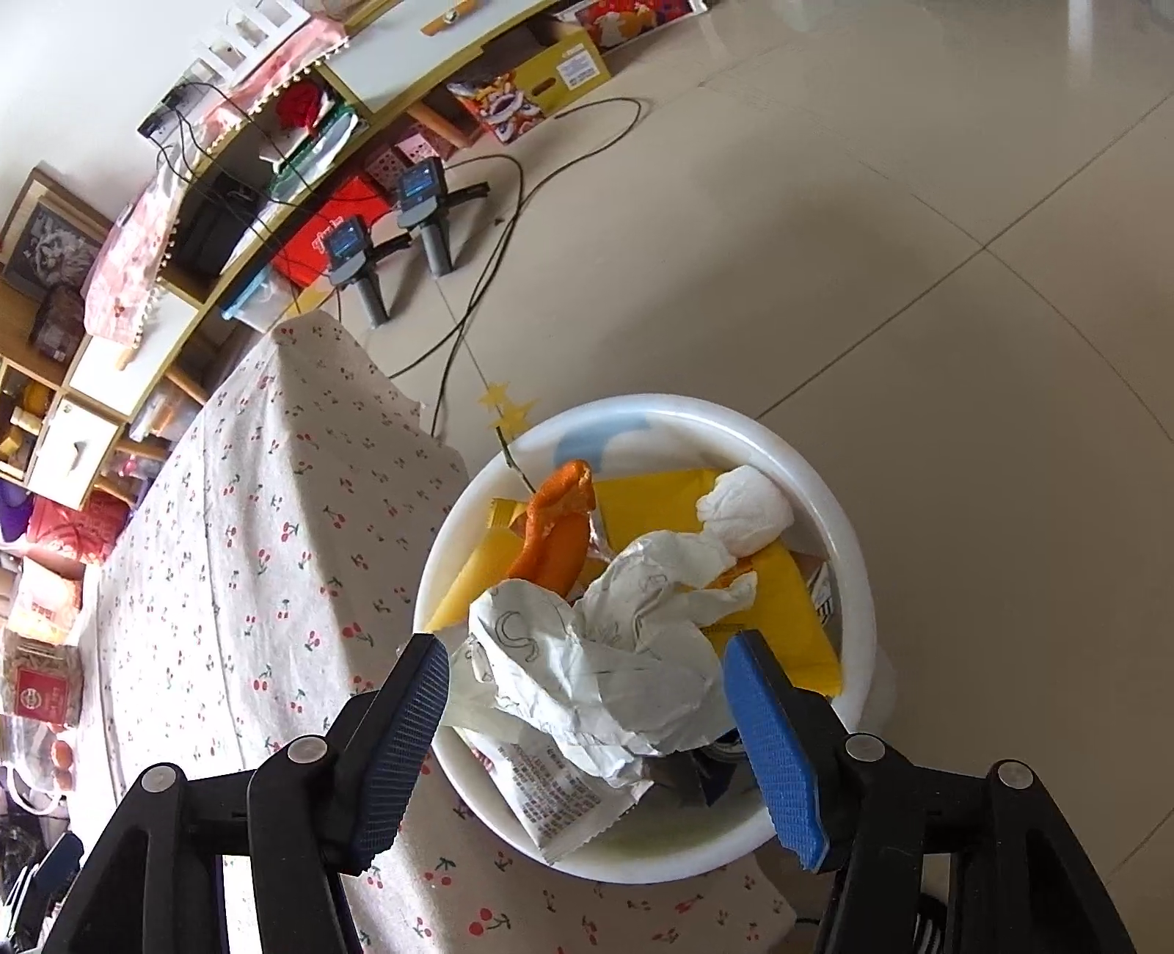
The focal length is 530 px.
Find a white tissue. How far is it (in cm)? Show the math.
Location: (743, 511)
Endpoints: (714, 484), (771, 541)
Span in pixels = sqrt((771 - 714)**2 + (541 - 484)**2) = 81 px
Physical span ~ 3.2 cm
Distance from the camera = focal length * physical span / span in pixels = 530 * 3.2 / 81 = 20.9 cm
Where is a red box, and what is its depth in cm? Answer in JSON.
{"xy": [303, 256], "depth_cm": 102.7}
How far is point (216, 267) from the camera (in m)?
0.919
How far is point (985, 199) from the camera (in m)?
0.492
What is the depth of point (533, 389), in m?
0.695
